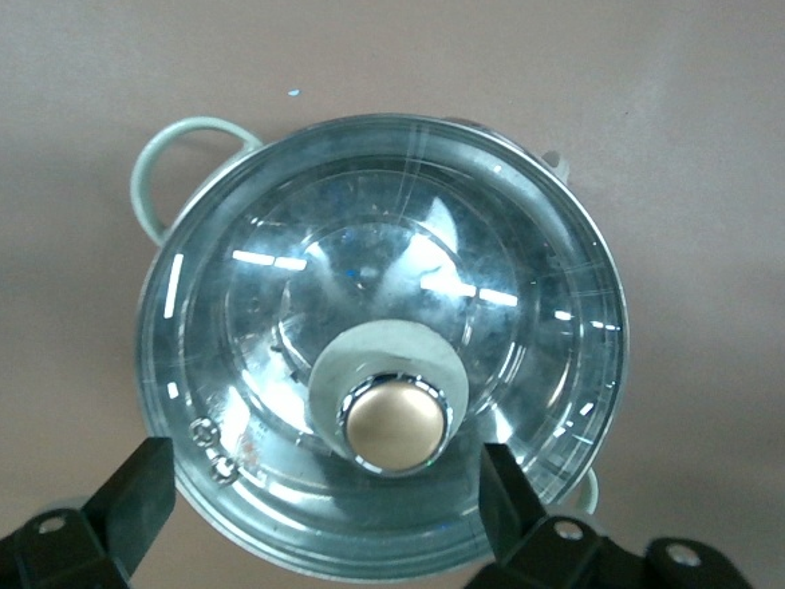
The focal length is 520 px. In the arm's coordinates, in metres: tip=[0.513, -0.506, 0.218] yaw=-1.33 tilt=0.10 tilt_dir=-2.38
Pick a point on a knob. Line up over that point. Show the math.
Knob: at (395, 423)
Where the gripper would land: (329, 408)
Gap right in the image ≈ 0.026 m
Gap up in the image ≈ 0.000 m
Image right, in the arm's axes = (cos(yaw), sin(yaw)) = (cos(-1.33), sin(-1.33)) = (0.238, -0.971)
Image up, in the arm's axes = (-sin(yaw), cos(yaw)) = (0.971, 0.238)
Move = gap right × image right + gap up × image up = 0.026 × (0.238, -0.971) + 0.000 × (0.971, 0.238) = (0.006, -0.025) m
New position = tip + move = (0.513, -0.506) + (0.006, -0.025) = (0.519, -0.531) m
Length of the move = √(0.006² + (-0.025)²) = 0.026 m
Already lined up (within 0.02 m)? 0.026 ≥ 0.02, so no
